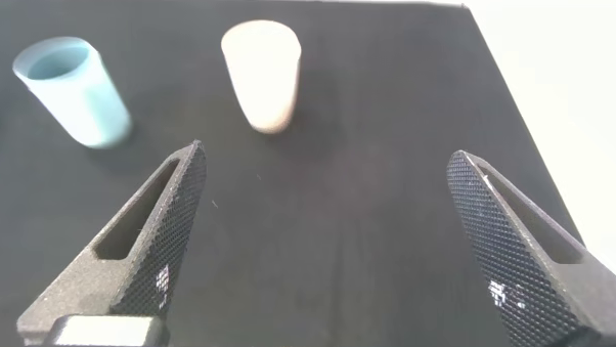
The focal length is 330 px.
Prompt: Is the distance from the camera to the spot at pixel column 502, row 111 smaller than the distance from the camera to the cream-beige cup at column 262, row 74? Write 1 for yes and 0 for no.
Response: 0

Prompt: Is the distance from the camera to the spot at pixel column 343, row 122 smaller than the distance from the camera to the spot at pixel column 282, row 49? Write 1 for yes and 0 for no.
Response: 0

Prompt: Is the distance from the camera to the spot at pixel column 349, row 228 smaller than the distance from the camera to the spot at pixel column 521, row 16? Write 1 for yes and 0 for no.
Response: 1

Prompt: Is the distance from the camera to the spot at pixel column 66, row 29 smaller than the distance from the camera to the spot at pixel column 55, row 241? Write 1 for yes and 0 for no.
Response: 0

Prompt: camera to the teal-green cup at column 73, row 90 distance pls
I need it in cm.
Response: 32.6

